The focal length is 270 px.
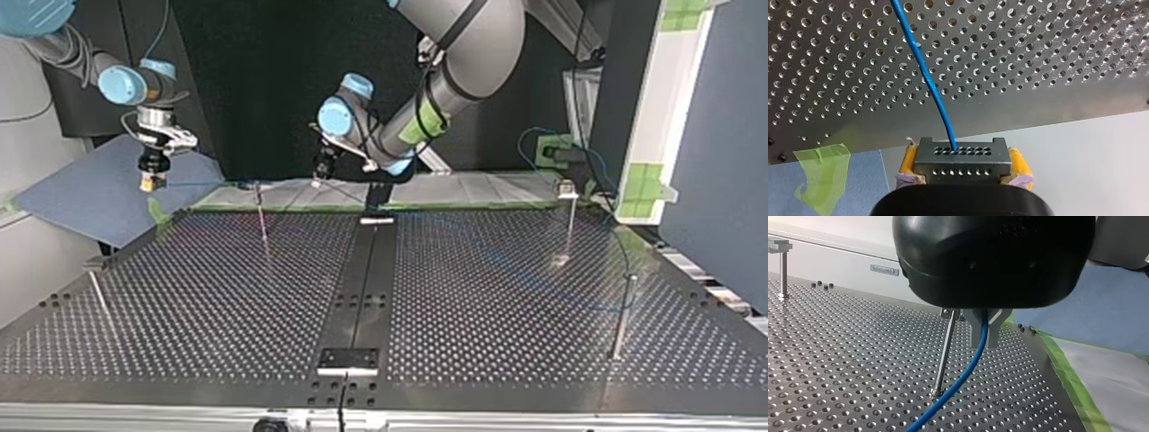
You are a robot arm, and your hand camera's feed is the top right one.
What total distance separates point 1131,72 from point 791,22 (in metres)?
0.373

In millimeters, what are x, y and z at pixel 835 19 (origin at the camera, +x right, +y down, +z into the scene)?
(-120, -93, 263)

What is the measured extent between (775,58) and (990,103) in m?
0.239

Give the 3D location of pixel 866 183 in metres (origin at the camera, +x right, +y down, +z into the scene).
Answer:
(-0.181, 0.131, 0.526)

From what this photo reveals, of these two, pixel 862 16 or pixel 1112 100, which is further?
pixel 1112 100

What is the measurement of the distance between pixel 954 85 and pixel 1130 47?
20.2 cm

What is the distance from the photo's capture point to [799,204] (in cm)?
49.2

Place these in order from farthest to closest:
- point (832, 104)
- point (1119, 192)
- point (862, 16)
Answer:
point (1119, 192) → point (832, 104) → point (862, 16)

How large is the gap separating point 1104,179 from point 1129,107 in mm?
306

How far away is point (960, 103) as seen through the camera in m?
0.329

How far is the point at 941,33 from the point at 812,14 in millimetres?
124

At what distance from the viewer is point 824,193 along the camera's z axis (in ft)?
1.128

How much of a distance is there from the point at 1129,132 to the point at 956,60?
0.394 m

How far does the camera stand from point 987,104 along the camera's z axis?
0.334m

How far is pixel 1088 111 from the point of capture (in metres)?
0.355

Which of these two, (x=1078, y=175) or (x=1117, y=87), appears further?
(x=1078, y=175)

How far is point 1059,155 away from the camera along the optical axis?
54.2cm

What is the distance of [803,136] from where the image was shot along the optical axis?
1.137 ft

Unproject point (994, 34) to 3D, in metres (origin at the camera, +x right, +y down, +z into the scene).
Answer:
(0.037, -0.086, 0.287)

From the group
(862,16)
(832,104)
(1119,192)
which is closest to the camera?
(862,16)

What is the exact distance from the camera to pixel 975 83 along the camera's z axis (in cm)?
31.6

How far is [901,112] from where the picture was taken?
0.328m

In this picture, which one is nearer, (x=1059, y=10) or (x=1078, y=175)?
(x=1059, y=10)
